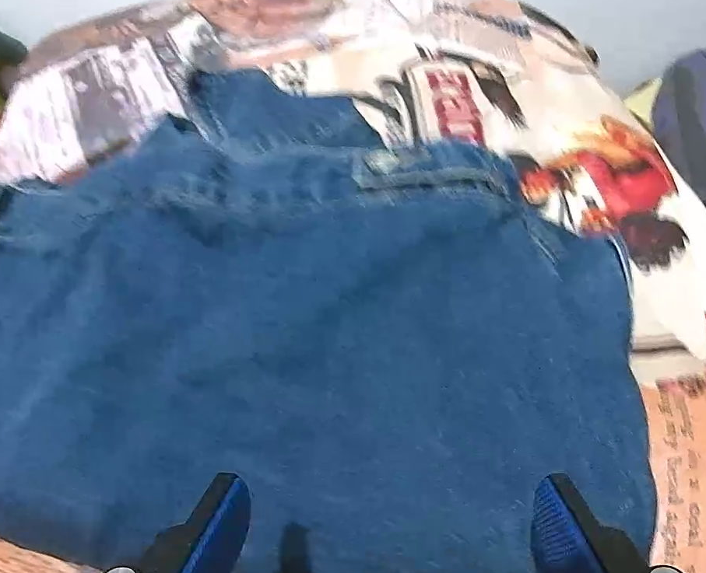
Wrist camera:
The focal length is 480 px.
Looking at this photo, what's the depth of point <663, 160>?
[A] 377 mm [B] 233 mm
A
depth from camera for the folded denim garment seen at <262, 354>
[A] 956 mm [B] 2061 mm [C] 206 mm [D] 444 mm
C
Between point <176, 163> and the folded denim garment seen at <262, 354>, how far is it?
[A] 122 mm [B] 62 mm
A
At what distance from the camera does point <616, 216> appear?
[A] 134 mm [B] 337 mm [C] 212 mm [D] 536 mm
B
